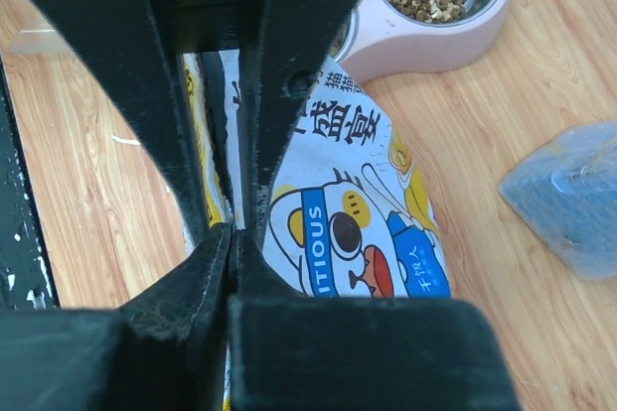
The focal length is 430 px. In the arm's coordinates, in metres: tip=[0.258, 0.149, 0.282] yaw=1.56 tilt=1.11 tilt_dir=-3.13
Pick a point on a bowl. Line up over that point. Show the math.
Bowl: pixel (400, 44)
Where the gripper would land: (256, 267)
Error right in the image ≈ 0.140 m
Error up in the image ≈ 0.206 m
Image right, in the arm's axes = (cos(yaw), sin(yaw)) = (cos(1.56), sin(1.56)) = (0.011, 1.000)
Image up, in the arm's axes = (-sin(yaw), cos(yaw)) = (-1.000, 0.011)
Move = error right * image right + error up * image up = 0.140 * (0.011, 1.000) + 0.206 * (-1.000, 0.011) = (-0.204, 0.142) m
Goal = tip + move = (0.258, 0.149) + (-0.204, 0.142) = (0.054, 0.291) m
Distance to move = sqrt((-0.204)^2 + 0.142^2) = 0.249 m
Lined up already (within 0.02 m)? 0.249 >= 0.02, so no
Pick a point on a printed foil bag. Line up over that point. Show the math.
Printed foil bag: pixel (351, 237)
Where the gripper would land: (256, 267)
Error right in the image ≈ 0.058 m
Error up in the image ≈ 0.009 m
Image right, in the arm's axes = (cos(yaw), sin(yaw)) = (cos(1.56), sin(1.56)) = (0.011, 1.000)
Image up, in the arm's axes = (-sin(yaw), cos(yaw)) = (-1.000, 0.011)
Move = error right * image right + error up * image up = 0.058 * (0.011, 1.000) + 0.009 * (-1.000, 0.011) = (-0.008, 0.058) m
Goal = tip + move = (0.258, 0.149) + (-0.008, 0.058) = (0.250, 0.207) m
Distance to move = sqrt((-0.008)^2 + 0.058^2) = 0.059 m
Lined up already (within 0.02 m)? 0.059 >= 0.02, so no
